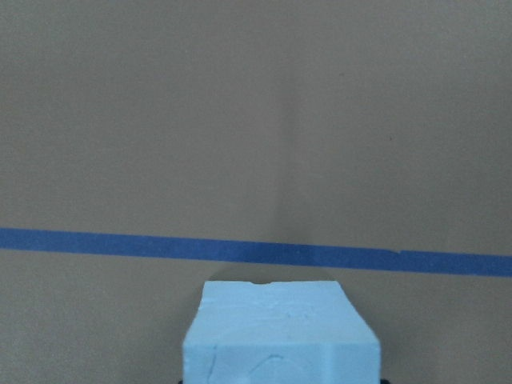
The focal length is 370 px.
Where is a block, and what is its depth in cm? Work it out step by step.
Location: (298, 332)
Opposite edges: (187, 332), (372, 332)
Span in the image = 372 - 187 = 185 px
True span ≈ 6.0 cm
Distance = focal length × true span / span in the image = 370 × 6.0 / 185 = 12.0 cm
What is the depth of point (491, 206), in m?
0.168
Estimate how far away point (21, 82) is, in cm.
16.6
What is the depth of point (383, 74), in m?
0.163
